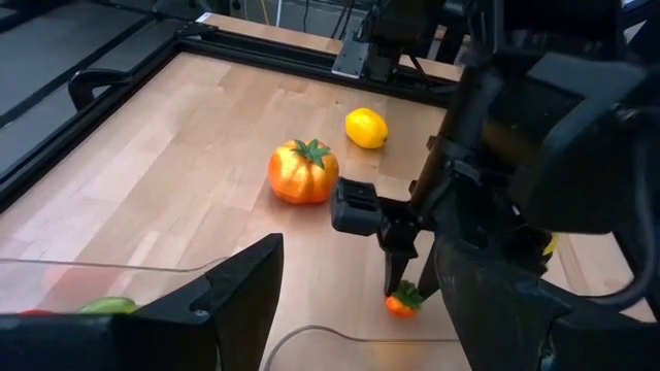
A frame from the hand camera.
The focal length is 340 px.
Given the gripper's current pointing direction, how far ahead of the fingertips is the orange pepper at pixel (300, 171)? 250 millimeters.
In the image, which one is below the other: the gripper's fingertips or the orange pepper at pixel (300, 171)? The gripper's fingertips.
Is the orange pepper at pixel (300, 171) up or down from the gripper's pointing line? Down.
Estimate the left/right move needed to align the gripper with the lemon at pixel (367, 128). Right: 36 millimeters.
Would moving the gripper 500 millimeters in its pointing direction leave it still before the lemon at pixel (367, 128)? No.
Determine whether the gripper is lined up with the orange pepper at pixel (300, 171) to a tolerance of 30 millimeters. No.
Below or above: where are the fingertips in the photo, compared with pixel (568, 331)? Above.
